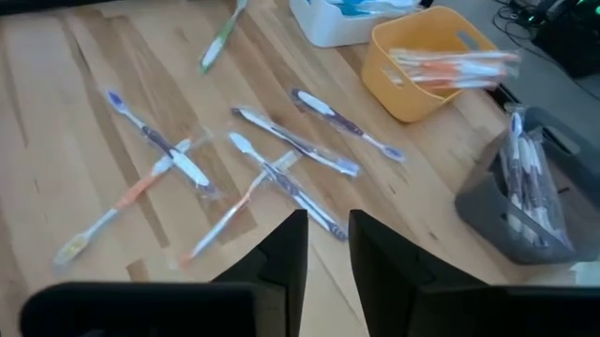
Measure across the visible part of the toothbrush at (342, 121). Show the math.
Physical size ≈ 18.7 cm
Edges: (292, 90), (403, 160)
Apparent size = √((403 − 292)² + (160 − 90)²) = 131 px
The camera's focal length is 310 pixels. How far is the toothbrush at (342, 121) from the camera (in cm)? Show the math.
Distance from the camera = focal length × physical size ÷ apparent size = 310 × 18.7 ÷ 131 = 44.3 cm
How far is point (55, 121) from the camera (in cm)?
34.3
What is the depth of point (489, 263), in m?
0.388
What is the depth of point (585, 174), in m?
0.440
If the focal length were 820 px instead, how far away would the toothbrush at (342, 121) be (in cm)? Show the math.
Distance from the camera = focal length × physical size ÷ apparent size = 820 × 18.7 ÷ 131 = 117.1 cm
